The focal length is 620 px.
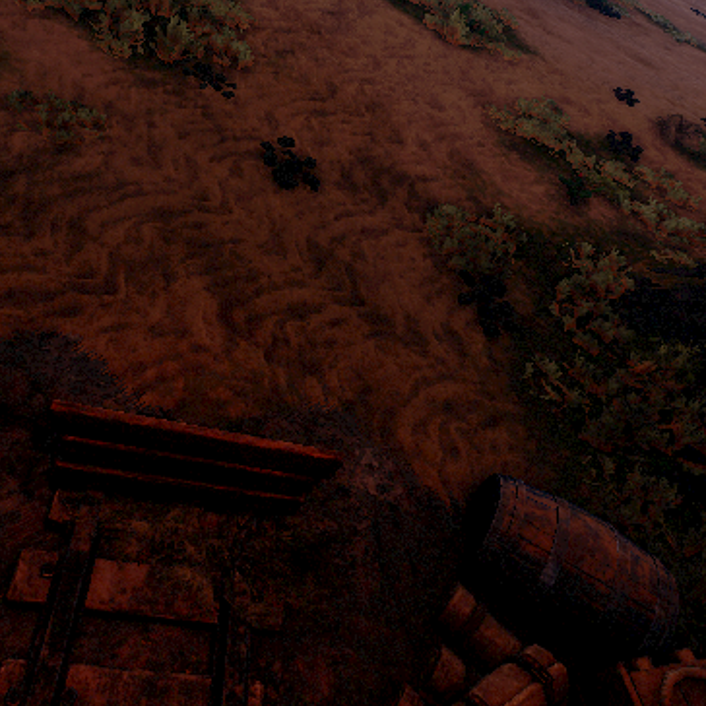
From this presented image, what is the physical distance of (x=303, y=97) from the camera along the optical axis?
272 inches

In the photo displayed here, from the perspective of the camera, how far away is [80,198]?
4662 millimetres

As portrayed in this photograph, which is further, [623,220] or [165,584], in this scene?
[623,220]

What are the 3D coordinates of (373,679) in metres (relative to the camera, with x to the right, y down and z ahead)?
(0.08, 1.50, 3.21)

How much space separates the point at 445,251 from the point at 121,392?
352 cm

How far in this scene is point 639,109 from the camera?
11085mm

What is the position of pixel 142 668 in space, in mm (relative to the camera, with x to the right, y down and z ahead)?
(-909, 1314, 2825)

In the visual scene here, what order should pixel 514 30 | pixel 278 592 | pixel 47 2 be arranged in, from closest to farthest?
pixel 278 592 < pixel 47 2 < pixel 514 30

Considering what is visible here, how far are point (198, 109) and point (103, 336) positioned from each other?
10.2 ft

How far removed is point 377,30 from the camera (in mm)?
9022

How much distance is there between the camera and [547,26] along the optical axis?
1247 cm

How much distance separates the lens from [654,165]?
9589 millimetres

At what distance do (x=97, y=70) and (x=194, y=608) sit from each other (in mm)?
5214

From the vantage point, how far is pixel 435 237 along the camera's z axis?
613cm

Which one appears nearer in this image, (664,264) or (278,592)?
(278,592)

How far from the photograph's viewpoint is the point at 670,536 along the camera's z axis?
4.61 m

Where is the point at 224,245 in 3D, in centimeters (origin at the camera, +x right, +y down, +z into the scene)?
(-107, -90, 497)

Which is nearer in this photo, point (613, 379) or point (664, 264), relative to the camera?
point (613, 379)

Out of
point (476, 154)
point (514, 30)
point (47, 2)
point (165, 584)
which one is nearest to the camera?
point (165, 584)

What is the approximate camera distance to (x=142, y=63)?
6.10 meters

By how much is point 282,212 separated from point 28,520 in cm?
338

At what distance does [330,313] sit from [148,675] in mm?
2883

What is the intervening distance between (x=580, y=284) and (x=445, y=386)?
261cm
